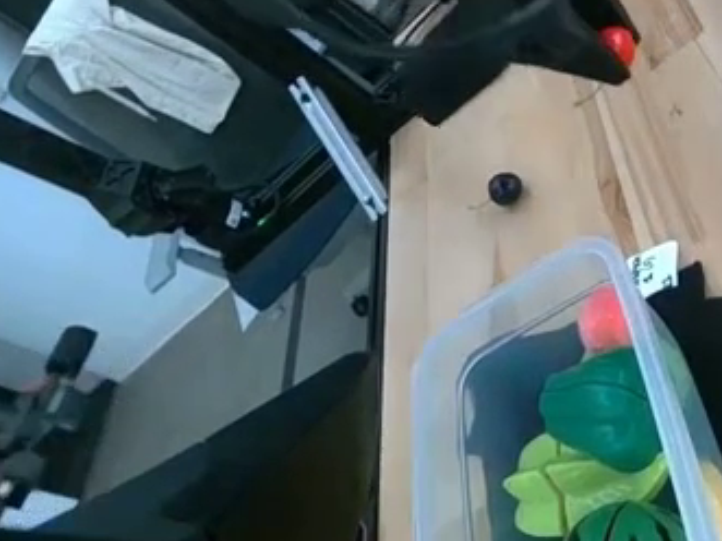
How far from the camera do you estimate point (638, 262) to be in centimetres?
37.1

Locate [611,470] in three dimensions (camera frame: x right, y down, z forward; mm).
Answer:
(100, 80, 271)

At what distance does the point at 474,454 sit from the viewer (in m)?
0.337

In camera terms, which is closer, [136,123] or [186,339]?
[136,123]

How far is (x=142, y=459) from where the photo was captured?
322.0 cm

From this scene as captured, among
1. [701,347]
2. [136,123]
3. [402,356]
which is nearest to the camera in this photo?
[701,347]

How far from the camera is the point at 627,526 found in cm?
24.3

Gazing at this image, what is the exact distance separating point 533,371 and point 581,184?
0.157 metres

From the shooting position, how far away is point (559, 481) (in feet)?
0.952

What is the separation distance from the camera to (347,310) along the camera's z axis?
2.362m

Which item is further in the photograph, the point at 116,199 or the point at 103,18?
the point at 103,18

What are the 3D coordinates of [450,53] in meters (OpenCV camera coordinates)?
(0.035, -0.084, 0.271)

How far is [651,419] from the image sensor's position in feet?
0.813

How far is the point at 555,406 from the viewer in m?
0.279

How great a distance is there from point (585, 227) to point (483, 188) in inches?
5.05

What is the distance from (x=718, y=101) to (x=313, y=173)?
484 mm

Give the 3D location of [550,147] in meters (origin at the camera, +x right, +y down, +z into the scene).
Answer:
(0.136, -0.088, 0.492)

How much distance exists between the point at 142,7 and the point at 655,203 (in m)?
1.589

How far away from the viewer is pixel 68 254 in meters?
3.150

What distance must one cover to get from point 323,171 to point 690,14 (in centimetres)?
42.8

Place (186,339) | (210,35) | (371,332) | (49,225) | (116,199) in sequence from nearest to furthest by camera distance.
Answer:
(371,332) < (210,35) < (116,199) < (49,225) < (186,339)

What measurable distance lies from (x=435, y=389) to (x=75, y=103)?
166.1 cm

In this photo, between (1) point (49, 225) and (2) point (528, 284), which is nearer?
(2) point (528, 284)
